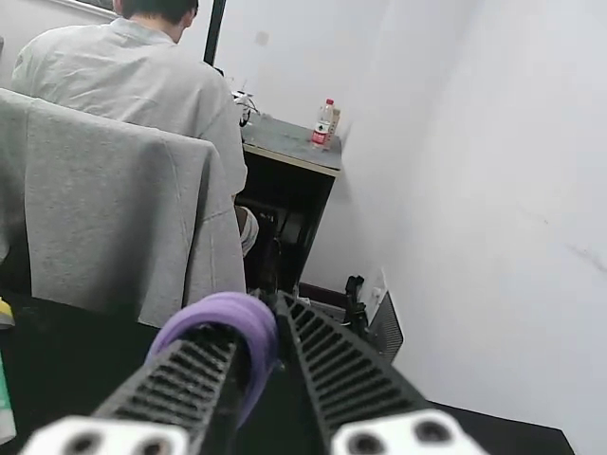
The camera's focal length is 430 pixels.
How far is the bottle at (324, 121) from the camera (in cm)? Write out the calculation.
Physical span: about 20.3 cm
Edge pixels: (317, 146), (331, 100)
Span in pixels = sqrt((331 - 317)^2 + (146 - 100)^2) = 48 px
Distance = focal length * physical span / span in pixels = 430 * 20.3 / 48 = 181.9 cm
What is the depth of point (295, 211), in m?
2.01
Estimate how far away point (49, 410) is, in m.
0.45
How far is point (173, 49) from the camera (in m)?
0.92
